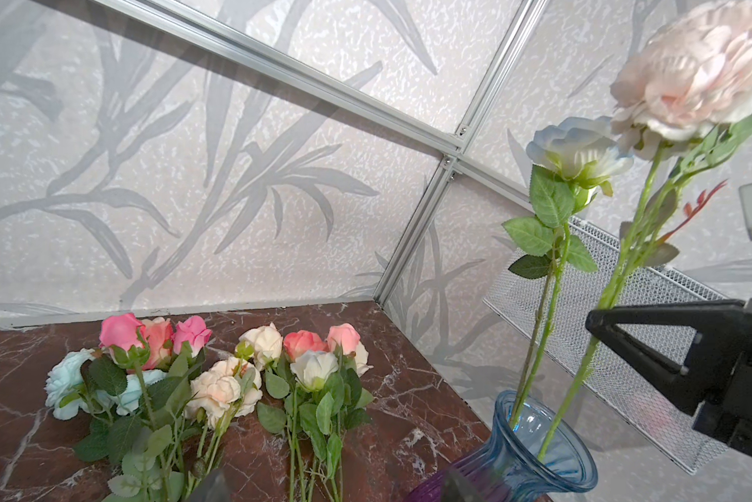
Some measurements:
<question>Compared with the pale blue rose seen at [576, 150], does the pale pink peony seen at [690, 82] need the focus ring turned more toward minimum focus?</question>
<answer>yes</answer>
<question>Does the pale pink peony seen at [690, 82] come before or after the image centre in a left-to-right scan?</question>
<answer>after</answer>
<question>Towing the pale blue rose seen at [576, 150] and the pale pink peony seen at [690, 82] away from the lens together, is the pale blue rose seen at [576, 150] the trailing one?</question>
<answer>no</answer>
